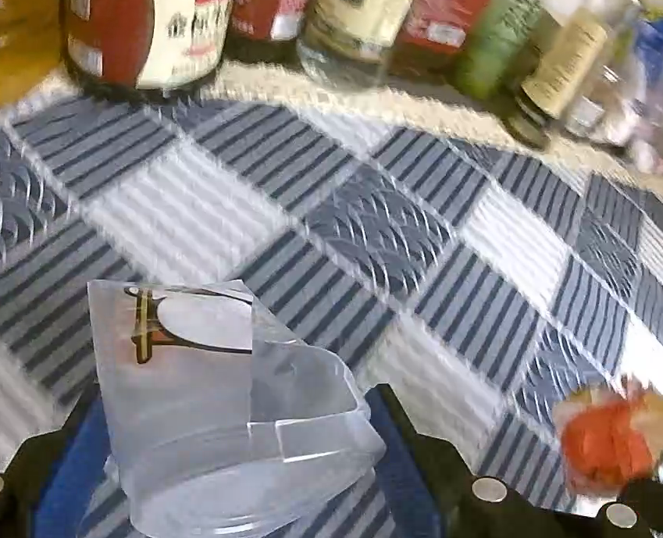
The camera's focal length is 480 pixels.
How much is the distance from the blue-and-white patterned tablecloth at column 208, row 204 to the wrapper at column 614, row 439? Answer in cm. 20.8 centimetres
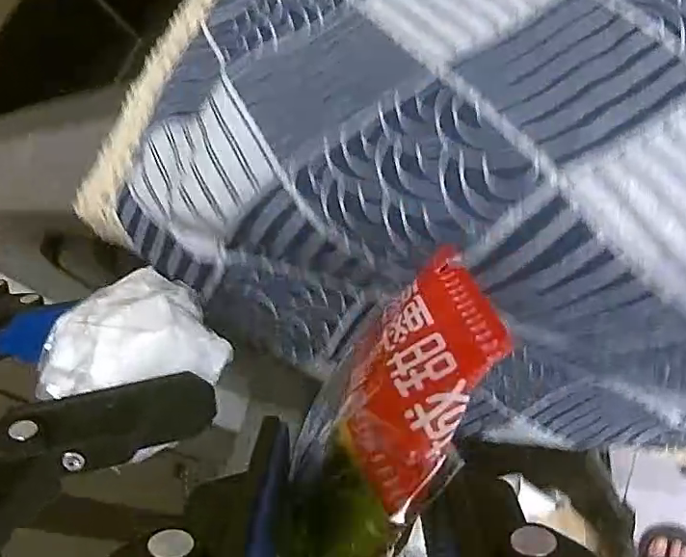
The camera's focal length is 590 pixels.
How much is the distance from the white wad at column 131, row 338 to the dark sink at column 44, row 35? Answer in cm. 66.9 centimetres
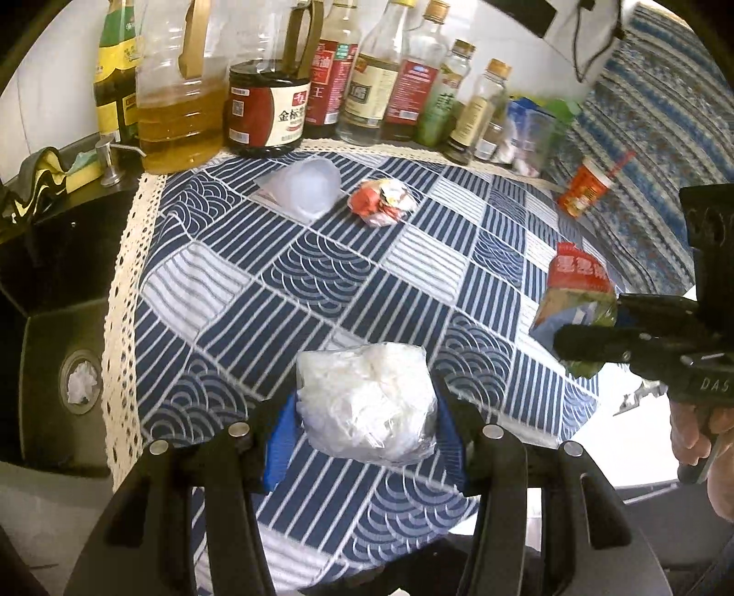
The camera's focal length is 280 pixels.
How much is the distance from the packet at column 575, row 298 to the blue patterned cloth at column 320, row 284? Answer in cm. 17.8 centimetres
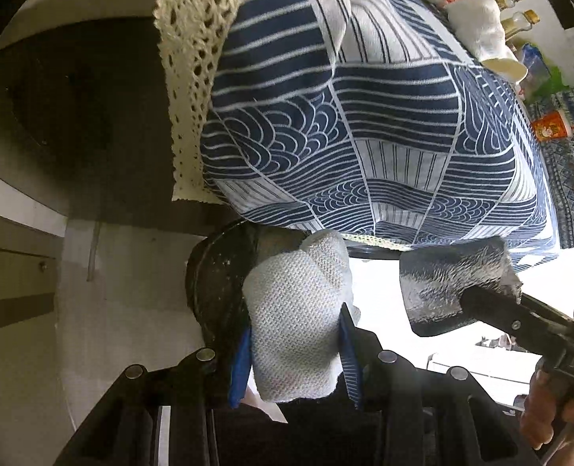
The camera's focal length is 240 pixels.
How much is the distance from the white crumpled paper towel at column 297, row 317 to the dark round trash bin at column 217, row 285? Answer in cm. 32.8 centimetres
